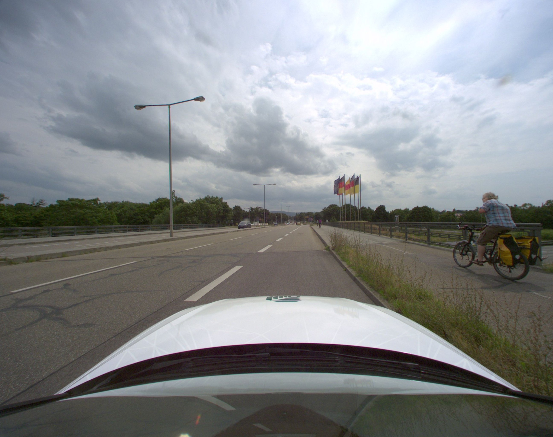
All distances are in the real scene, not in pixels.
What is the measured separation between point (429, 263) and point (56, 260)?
12.8 metres

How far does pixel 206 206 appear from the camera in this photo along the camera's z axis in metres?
55.3

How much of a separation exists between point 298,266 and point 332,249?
3467 mm

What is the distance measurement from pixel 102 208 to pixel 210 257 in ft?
271

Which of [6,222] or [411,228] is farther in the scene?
[6,222]

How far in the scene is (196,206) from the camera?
5408 cm

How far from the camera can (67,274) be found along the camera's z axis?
18.7 ft

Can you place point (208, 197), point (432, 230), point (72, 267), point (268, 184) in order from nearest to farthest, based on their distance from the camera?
point (72, 267) < point (432, 230) < point (268, 184) < point (208, 197)

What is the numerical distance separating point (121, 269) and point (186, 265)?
179cm

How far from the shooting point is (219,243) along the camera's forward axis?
13457 millimetres

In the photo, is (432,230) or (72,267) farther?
(432,230)

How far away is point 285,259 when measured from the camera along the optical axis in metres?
8.08

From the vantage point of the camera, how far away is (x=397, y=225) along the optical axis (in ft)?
42.4

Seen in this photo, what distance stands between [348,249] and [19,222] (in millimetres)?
107995

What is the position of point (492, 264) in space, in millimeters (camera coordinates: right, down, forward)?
(4778, 1047, 4671)

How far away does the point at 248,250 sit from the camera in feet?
33.9

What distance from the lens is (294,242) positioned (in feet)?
47.8

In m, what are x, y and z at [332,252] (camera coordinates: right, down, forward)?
(2.31, 1.56, 9.18)

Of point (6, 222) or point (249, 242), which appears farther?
point (6, 222)

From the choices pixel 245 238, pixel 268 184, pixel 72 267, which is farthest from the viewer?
pixel 268 184

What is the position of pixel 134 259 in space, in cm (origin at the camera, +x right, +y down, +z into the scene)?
(-557, 157, 787)

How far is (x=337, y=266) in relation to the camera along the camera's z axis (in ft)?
22.7

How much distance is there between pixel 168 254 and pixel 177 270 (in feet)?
10.2
